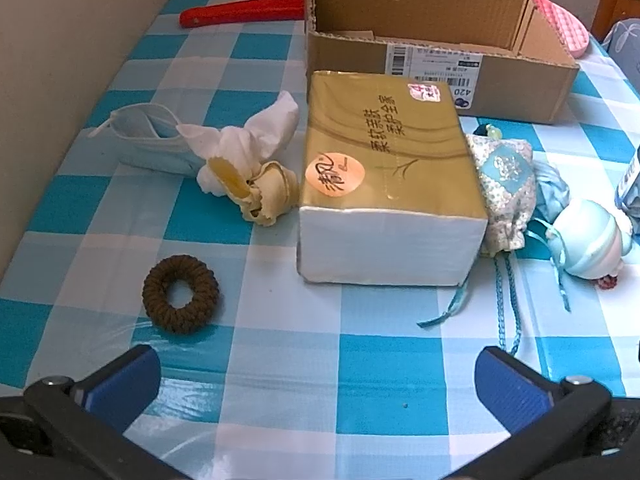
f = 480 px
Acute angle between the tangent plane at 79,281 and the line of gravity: 90 degrees
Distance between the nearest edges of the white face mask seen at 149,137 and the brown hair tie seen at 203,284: 2.6 inches
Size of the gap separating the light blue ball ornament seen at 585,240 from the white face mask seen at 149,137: 8.5 inches
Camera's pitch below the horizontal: 50 degrees
